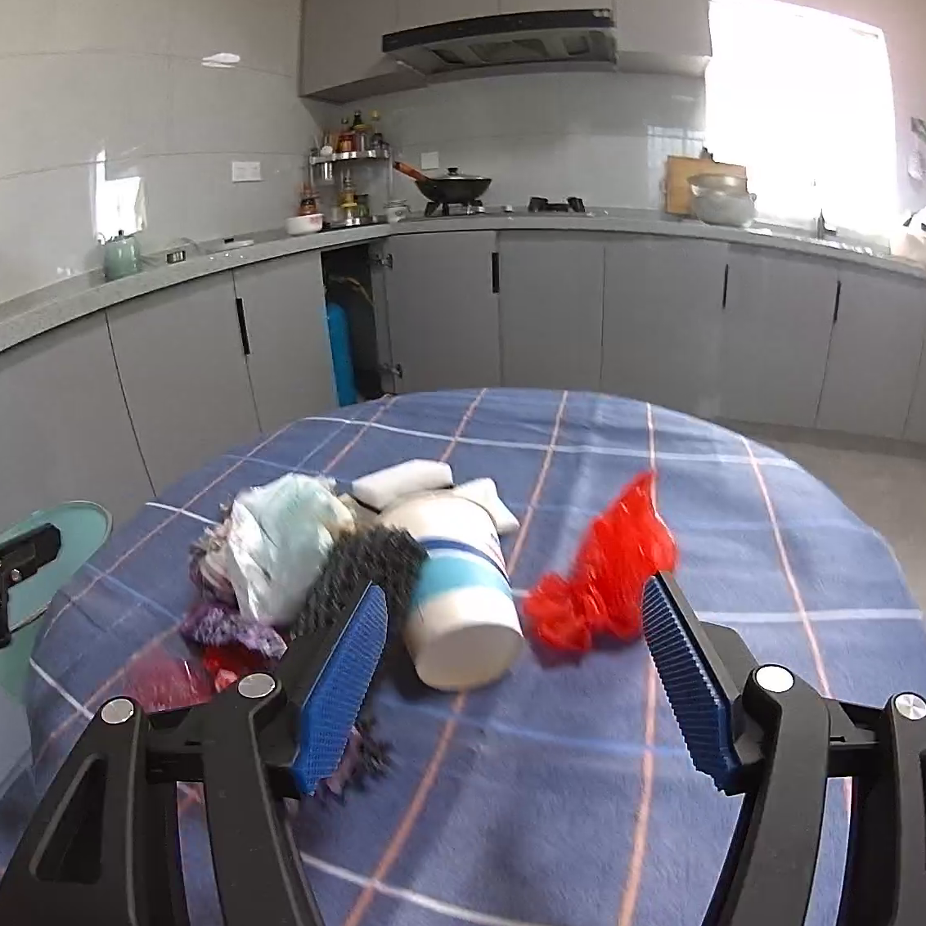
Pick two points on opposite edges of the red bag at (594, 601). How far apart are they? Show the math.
Real size ~ 8.0 cm
Endpoints: (553, 647), (664, 524)
Size in pixels = sqrt((664 - 553)**2 + (647 - 524)**2) = 166 px
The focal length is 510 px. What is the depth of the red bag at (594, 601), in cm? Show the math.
Distance = focal length * real size / size in pixels = 510 * 8.0 / 166 = 24.6 cm
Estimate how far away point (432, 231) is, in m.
1.705
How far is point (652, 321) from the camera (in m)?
1.670
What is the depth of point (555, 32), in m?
1.364
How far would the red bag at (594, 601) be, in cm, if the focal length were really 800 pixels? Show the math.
Distance = focal length * real size / size in pixels = 800 * 8.0 / 166 = 38.6 cm
